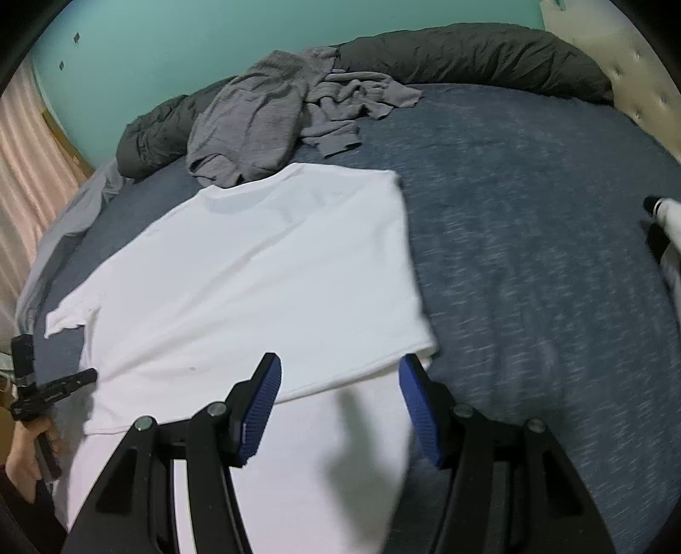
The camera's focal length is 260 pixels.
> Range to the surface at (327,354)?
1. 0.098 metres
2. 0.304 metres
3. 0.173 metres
3.
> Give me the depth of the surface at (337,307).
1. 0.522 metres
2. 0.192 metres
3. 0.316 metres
2.
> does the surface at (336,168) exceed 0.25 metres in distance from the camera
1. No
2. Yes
2.
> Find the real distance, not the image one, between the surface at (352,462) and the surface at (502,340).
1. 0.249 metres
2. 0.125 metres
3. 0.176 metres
2.
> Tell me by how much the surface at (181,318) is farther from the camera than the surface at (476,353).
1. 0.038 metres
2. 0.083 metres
2.
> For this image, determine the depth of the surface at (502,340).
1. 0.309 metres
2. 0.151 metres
2.
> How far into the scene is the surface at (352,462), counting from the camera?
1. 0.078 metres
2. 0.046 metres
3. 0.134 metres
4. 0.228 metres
3.
